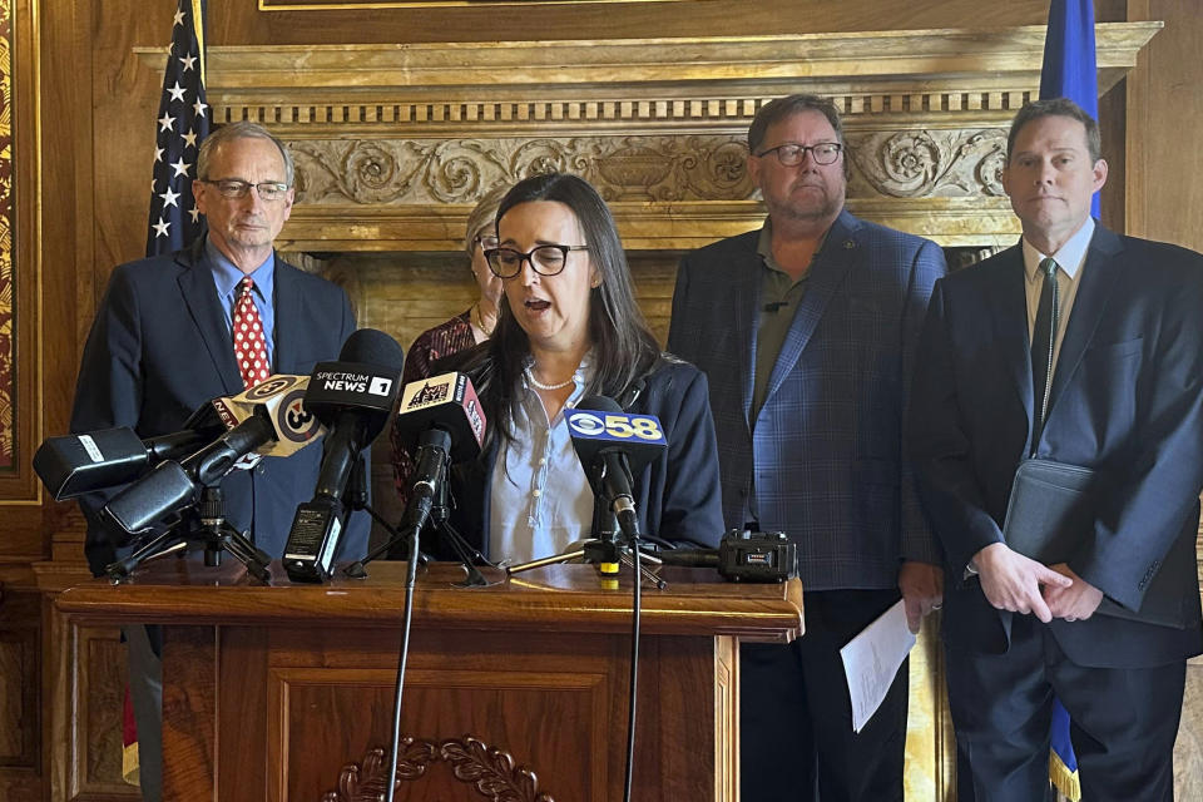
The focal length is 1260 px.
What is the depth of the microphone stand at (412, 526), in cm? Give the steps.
Edges: (346, 567), (491, 567)
True size parallel to the image plane ≈ 16.4 cm
Apparent size = 491 - 346 = 145 px
Distance from the camera = focal length × true size / apparent size = 1260 × 16.4 / 145 = 142.5 cm
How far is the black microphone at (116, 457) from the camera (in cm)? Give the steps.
Edges: (35, 474), (225, 430)
True size parallel to the image plane ≈ 21.1 cm
Apparent size = √((225 - 35)² + (474 - 430)²) = 195 px
Distance from the camera = focal length × true size / apparent size = 1260 × 21.1 / 195 = 136.3 cm
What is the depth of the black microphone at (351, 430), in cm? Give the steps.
Edges: (366, 329), (315, 584)
True size parallel to the image plane ≈ 28.5 cm
Apparent size = √((366 - 315)² + (584 - 329)²) = 260 px
Distance from the camera = focal length × true size / apparent size = 1260 × 28.5 / 260 = 138.1 cm
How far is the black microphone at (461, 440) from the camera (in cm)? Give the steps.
Edges: (410, 382), (410, 508)
True size parallel to the image plane ≈ 13.6 cm
Apparent size = 508 - 382 = 126 px
Distance from the camera = focal length × true size / apparent size = 1260 × 13.6 / 126 = 136.0 cm
